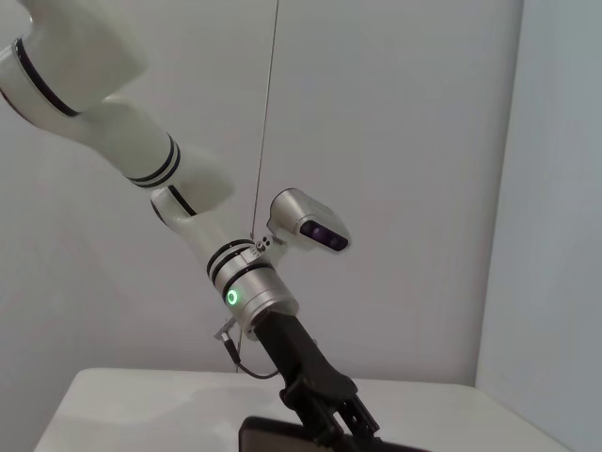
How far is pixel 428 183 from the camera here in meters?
0.80

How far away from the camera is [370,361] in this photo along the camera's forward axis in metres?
0.80

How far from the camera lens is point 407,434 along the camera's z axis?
0.65 metres

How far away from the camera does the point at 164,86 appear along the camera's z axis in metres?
0.72

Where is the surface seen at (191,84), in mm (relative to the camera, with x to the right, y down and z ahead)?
(-148, -183, 730)

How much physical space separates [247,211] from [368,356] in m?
0.27

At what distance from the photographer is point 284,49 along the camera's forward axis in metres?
0.75

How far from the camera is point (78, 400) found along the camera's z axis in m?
0.63

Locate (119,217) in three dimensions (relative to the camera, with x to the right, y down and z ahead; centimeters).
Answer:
(-24.0, -1.2, 73.3)

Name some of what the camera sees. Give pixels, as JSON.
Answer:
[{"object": "case", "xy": [283, 438]}]

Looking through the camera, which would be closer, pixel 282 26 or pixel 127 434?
pixel 127 434

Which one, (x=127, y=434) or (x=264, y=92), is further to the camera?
(x=264, y=92)

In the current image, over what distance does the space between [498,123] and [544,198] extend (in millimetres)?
140

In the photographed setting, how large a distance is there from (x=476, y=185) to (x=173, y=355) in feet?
1.57

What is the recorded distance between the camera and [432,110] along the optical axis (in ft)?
2.60

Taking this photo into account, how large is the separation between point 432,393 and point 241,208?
36.1 cm

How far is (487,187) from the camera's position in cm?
81.6
